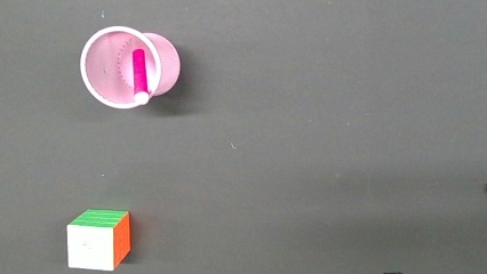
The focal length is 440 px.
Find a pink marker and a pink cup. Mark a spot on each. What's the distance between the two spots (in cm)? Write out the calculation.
Pink marker: pixel (138, 56), depth ≈ 53.7 cm
Pink cup: pixel (106, 62), depth ≈ 53.9 cm
Gap in the image plane ≈ 4.0 cm
Depth gap = 53.9 − 53.7 = 0.2 cm
Distance = √(gap in the image plane² + depth gap²) = √(4.0² + 0.2²) = 4.0 cm
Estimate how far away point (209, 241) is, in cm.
62.7
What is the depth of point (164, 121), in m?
0.596
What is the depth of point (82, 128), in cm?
60.2
